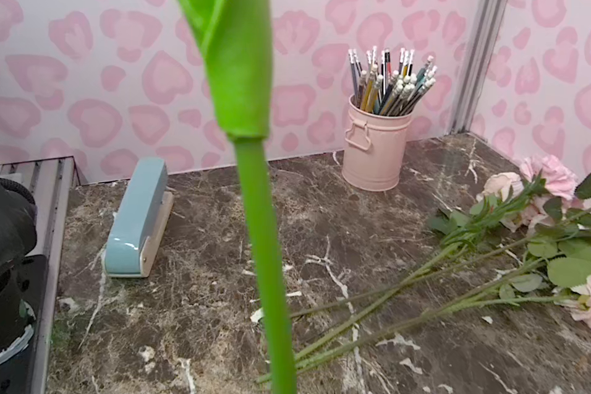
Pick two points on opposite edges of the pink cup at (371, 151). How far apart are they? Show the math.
Physical size: about 11.0 cm
Edge pixels: (363, 189), (379, 115)
Size in pixels = sqrt((379 - 363)^2 + (189 - 115)^2) = 76 px
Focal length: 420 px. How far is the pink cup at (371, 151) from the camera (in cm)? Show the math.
Depth = focal length * physical size / size in pixels = 420 * 11.0 / 76 = 60.8 cm
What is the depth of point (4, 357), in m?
0.34
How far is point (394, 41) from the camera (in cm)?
74.7
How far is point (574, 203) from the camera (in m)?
0.53
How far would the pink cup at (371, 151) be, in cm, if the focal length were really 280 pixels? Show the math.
Depth = focal length * physical size / size in pixels = 280 * 11.0 / 76 = 40.5 cm
